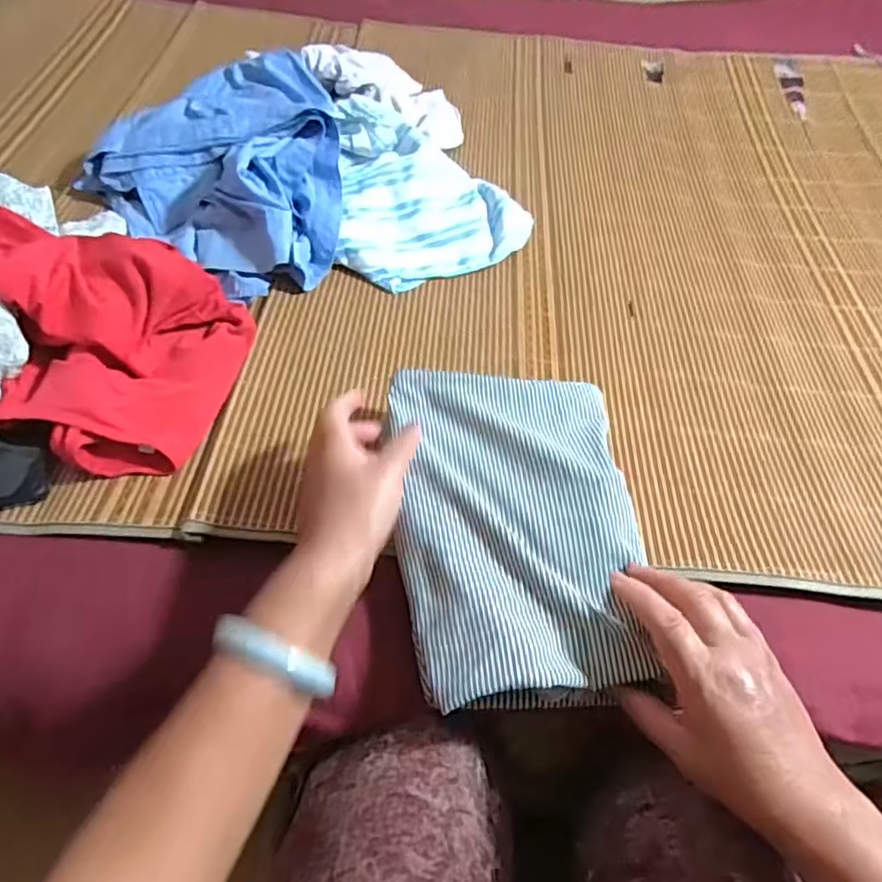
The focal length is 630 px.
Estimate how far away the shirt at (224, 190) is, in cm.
70.5
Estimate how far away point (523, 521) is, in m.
0.454
